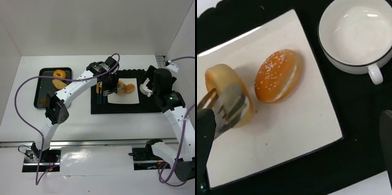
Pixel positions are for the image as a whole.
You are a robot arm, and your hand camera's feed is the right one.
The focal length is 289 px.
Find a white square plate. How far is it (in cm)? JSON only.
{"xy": [286, 141], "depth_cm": 41.0}
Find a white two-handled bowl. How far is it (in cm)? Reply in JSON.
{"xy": [359, 34], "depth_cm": 42.1}
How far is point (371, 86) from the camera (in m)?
0.40
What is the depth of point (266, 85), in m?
0.40
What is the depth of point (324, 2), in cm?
45.4
